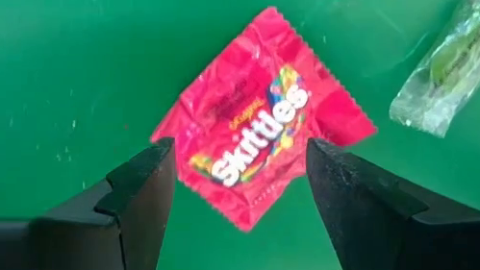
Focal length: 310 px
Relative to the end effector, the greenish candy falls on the right.
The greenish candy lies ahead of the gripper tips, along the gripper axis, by 3.9 cm.
